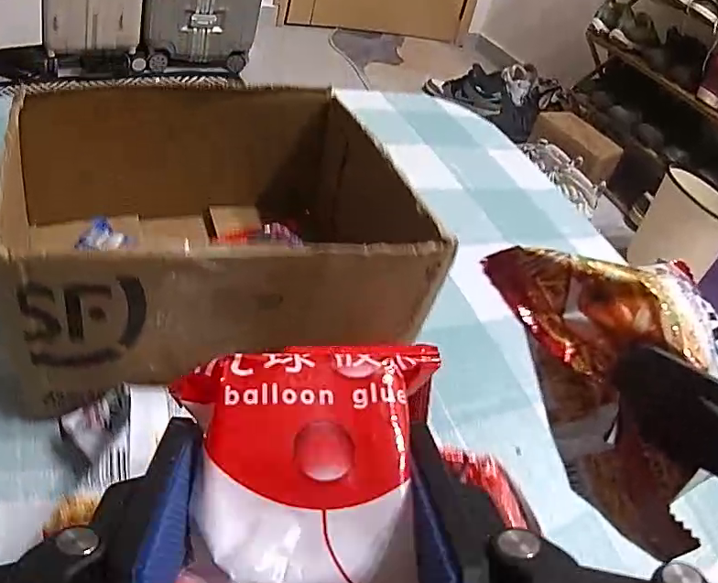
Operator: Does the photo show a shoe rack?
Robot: yes
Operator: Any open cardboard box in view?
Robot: yes
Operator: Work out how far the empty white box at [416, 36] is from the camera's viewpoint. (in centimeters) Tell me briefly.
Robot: I can't see the empty white box here.
